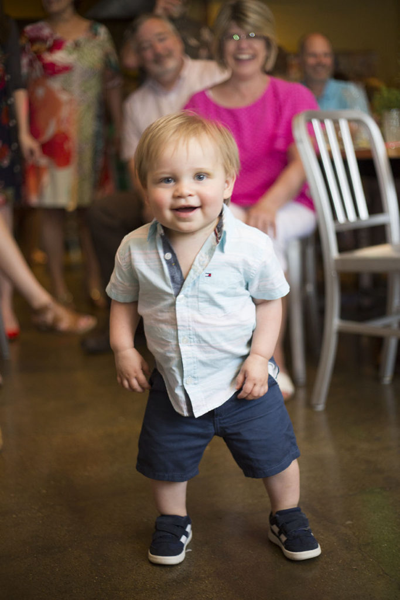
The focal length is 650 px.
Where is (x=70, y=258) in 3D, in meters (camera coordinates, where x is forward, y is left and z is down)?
(5.36, 1.06, -0.34)

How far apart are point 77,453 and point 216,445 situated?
0.33 m

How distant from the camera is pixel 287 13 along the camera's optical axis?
7.07 meters

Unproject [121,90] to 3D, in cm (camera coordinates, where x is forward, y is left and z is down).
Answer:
(298, 36, -96)

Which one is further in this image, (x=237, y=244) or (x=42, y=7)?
(x=42, y=7)

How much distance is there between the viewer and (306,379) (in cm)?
199

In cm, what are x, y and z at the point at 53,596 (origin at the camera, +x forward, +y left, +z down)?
(99, 22, 45)

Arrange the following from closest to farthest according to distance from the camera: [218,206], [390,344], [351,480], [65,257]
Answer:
1. [218,206]
2. [351,480]
3. [390,344]
4. [65,257]

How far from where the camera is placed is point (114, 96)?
295cm

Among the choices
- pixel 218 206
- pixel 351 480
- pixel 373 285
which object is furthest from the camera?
pixel 373 285

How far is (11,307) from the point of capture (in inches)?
109

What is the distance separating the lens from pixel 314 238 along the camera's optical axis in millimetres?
2537

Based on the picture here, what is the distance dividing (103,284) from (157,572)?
1460 mm

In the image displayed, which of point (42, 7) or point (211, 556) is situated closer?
point (211, 556)

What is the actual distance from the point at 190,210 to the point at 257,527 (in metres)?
0.59

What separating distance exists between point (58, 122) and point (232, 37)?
1.29 meters

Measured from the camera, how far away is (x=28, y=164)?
9.45ft

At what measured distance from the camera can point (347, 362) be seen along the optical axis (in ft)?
7.02

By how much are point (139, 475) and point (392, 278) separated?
3.04 feet

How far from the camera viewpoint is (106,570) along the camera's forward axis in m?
1.06

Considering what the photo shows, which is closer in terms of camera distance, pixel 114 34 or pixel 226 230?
pixel 226 230

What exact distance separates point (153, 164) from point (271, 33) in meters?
1.03

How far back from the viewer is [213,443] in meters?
1.54
